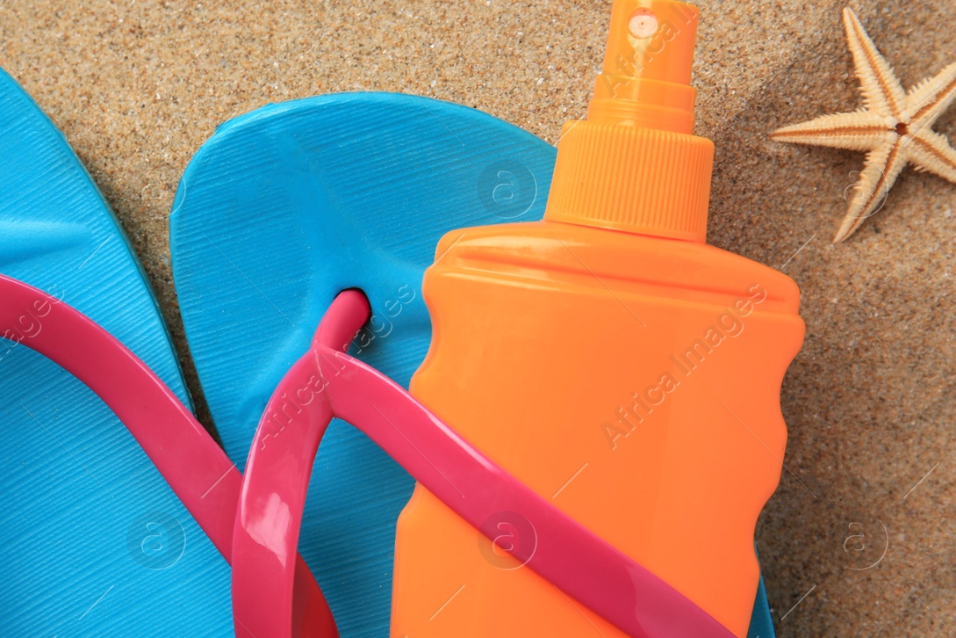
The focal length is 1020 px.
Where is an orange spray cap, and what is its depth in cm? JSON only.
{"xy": [637, 130], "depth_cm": 19.0}
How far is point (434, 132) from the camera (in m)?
0.242
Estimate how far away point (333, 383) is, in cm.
21.0
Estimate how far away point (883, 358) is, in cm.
25.1
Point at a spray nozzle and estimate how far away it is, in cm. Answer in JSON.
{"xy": [647, 65], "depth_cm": 19.2}
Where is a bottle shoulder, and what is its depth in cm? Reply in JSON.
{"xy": [610, 261], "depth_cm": 18.6}
